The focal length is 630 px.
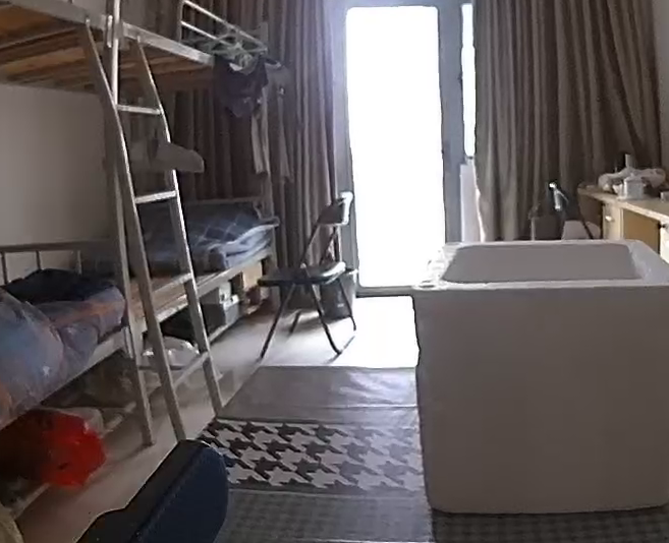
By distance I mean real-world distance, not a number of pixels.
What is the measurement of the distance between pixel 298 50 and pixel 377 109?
62.1 centimetres

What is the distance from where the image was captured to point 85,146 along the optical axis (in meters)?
3.313

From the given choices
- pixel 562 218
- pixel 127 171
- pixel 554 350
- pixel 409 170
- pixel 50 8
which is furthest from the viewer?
pixel 409 170

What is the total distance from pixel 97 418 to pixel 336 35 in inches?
106.33

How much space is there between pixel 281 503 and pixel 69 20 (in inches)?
66.83

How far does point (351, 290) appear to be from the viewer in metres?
3.645

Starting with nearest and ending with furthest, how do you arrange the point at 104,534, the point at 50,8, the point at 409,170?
the point at 104,534 → the point at 50,8 → the point at 409,170

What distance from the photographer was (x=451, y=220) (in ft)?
12.691

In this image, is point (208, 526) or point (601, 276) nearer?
point (208, 526)

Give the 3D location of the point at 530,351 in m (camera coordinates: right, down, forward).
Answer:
(0.110, 0.046, 0.344)

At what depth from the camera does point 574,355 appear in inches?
13.25

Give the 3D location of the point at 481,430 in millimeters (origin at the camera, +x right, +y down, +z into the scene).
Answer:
(86, 97, 362)

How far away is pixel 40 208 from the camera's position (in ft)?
9.586

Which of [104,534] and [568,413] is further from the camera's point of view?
[568,413]

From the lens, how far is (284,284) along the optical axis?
122.89 inches

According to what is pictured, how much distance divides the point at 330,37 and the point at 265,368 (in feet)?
11.023

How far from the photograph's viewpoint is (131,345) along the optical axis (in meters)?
2.034

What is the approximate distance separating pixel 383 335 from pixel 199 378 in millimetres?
1017

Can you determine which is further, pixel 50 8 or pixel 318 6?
pixel 318 6

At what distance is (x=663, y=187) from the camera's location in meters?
2.653

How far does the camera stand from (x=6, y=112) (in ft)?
8.526

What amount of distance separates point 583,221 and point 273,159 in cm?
181.4

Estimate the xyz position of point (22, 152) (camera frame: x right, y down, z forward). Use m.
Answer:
(-1.545, -0.551, 2.749)
